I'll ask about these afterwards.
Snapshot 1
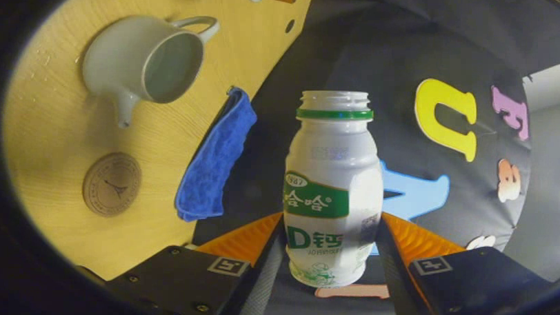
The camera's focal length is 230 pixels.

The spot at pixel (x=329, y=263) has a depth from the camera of twelve centimetres.
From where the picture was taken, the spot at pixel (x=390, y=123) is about fifty-six centimetres away.
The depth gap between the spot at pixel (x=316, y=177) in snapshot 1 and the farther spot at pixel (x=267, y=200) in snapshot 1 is forty-two centimetres.
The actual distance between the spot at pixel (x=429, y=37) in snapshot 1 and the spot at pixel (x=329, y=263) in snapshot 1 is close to eighty-three centimetres.
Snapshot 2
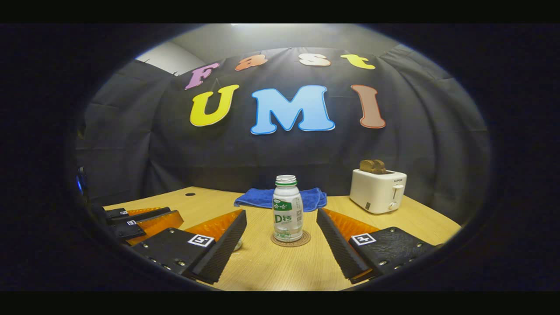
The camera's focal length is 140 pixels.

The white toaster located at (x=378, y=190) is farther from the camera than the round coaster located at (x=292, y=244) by five centimetres.
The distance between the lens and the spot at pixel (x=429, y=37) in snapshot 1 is fifty-four centimetres.
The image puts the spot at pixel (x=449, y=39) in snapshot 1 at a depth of fifty-two centimetres.
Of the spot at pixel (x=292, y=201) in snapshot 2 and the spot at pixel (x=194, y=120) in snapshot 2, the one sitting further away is the spot at pixel (x=194, y=120) in snapshot 2.
